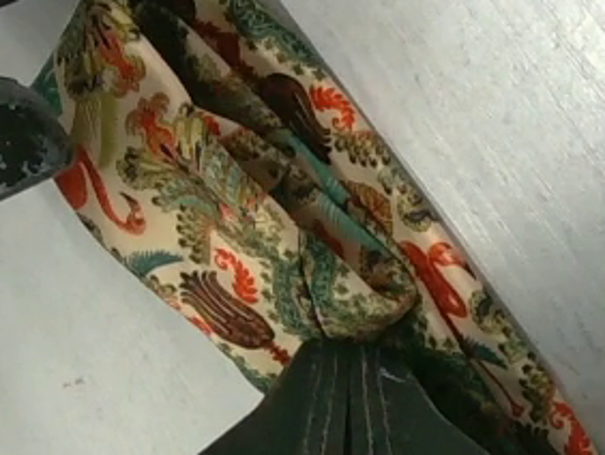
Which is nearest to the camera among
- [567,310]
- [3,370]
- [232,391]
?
[567,310]

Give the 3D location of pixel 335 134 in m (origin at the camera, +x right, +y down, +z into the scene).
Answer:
(0.006, -0.015, 0.140)

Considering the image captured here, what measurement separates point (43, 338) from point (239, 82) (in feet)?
0.434

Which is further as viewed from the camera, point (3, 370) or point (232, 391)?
point (3, 370)

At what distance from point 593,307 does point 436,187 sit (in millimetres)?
31

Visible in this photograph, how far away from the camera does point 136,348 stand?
0.212m

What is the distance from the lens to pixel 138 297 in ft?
0.671

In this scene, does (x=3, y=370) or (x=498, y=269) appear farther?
(x=3, y=370)

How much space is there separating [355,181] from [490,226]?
0.078ft

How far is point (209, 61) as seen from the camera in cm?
14.0

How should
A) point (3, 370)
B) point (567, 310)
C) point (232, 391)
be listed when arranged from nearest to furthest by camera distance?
point (567, 310) → point (232, 391) → point (3, 370)

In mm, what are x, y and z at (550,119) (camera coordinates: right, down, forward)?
(36, -16, 119)

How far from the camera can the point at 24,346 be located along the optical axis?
0.253 metres

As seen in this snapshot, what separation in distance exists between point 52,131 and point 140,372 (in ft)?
0.363

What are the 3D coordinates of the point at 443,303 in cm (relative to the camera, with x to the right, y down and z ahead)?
(2.3, 1.2, 13.5)

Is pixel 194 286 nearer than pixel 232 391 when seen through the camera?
Yes

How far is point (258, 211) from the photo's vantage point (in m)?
0.131

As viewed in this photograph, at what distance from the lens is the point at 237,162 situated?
136 millimetres

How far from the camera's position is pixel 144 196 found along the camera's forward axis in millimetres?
141

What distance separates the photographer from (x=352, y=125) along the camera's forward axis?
139 mm

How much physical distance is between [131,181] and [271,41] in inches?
1.29

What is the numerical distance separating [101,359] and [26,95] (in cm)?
12.5

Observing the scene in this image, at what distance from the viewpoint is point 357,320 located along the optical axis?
0.132 meters
